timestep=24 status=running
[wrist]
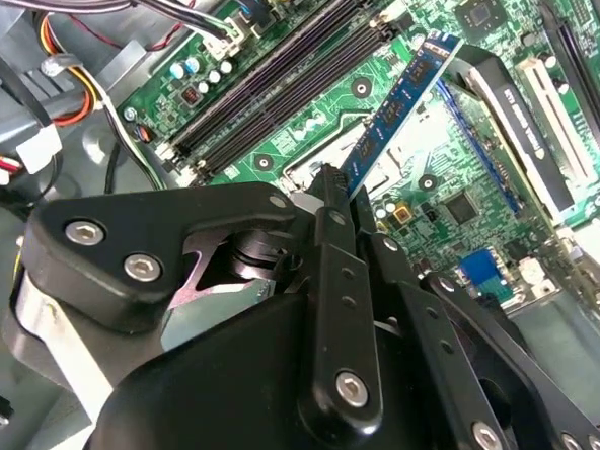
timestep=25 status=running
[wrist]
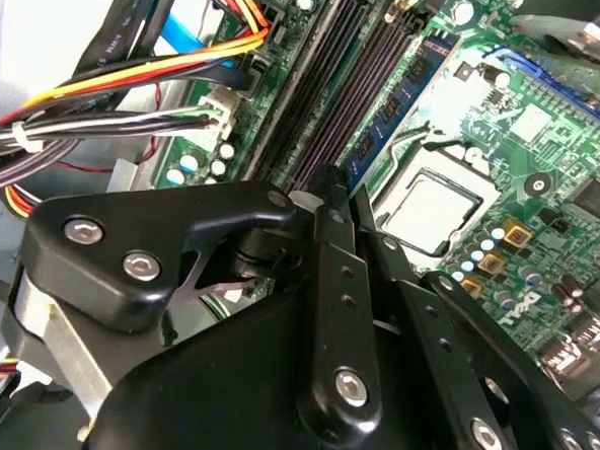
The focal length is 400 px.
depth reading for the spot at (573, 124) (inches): 6.6
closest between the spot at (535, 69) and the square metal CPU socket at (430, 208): spot at (535, 69)
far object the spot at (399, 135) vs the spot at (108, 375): spot at (399, 135)
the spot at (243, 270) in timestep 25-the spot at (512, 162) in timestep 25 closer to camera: spot at (243, 270) in timestep 25
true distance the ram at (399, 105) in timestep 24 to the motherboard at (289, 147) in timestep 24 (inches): 4.4
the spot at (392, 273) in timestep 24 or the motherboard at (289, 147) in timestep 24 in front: spot at (392, 273) in timestep 24
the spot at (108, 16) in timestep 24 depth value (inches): 9.1
